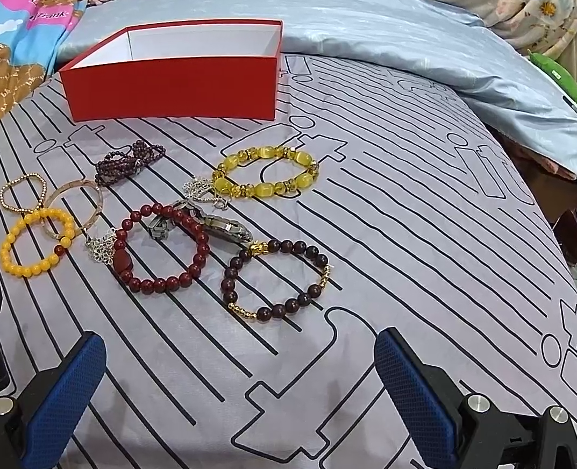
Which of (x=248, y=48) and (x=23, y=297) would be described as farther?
(x=248, y=48)

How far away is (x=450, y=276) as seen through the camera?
0.20 m

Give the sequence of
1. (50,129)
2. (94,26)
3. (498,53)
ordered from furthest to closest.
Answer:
(498,53), (94,26), (50,129)

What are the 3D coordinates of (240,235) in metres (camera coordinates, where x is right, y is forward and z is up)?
(-0.029, 0.201, 0.000)

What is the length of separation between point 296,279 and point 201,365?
0.07 meters

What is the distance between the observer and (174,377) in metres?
0.15

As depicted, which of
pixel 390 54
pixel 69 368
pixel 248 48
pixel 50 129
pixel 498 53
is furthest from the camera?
pixel 498 53

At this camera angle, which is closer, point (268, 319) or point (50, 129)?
point (268, 319)

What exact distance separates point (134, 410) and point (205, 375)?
0.04 metres

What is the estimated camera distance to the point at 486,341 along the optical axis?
175 mm

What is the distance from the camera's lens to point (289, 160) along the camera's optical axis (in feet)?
0.89

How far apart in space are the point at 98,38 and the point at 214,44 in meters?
0.22

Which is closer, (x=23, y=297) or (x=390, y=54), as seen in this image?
(x=23, y=297)

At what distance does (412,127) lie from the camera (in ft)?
1.09

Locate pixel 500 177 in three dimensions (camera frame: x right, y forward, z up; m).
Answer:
(0.221, 0.291, 0.059)

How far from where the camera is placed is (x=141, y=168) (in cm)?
25.3

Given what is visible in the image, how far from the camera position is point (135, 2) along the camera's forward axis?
647 millimetres

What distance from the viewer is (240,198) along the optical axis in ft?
0.78

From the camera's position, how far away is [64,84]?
0.867 feet

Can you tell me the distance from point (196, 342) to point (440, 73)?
1.714 feet

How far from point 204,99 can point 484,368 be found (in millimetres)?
313

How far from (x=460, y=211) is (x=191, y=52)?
39.8 centimetres

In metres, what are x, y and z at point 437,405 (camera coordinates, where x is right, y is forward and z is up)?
(0.040, 0.072, -0.043)
